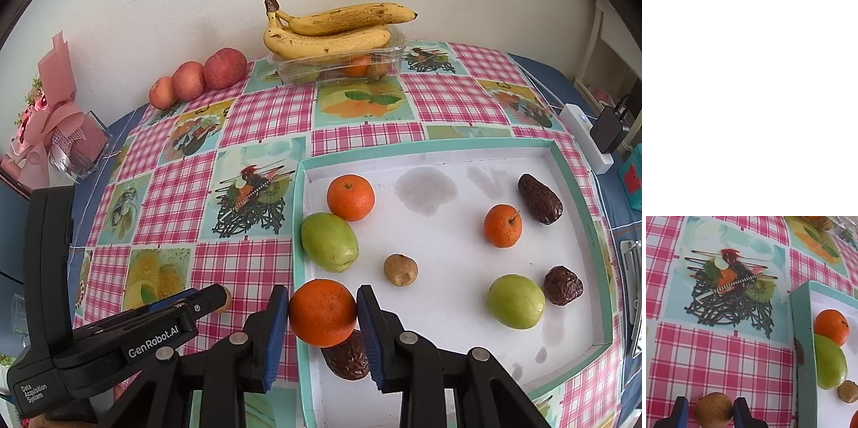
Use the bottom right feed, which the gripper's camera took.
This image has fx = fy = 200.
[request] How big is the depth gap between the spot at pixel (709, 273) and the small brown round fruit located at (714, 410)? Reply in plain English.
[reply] The front-to-back separation from the small brown round fruit located at (714, 410) back to the spot at pixel (709, 273) is 2.4 in.
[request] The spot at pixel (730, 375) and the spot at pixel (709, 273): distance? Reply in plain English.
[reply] The distance from the spot at pixel (730, 375) to the spot at pixel (709, 273) is 3.4 in.
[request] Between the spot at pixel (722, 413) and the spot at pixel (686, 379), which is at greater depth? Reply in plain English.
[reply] Given the spot at pixel (722, 413) and the spot at pixel (686, 379), the farther one from the lens is the spot at pixel (686, 379).
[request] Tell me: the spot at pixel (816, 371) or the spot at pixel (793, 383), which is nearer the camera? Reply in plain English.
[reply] Between the spot at pixel (816, 371) and the spot at pixel (793, 383), the one that comes first in depth is the spot at pixel (816, 371).
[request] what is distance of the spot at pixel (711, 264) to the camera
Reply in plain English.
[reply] The distance between the lens and the spot at pixel (711, 264) is 6.8 in.
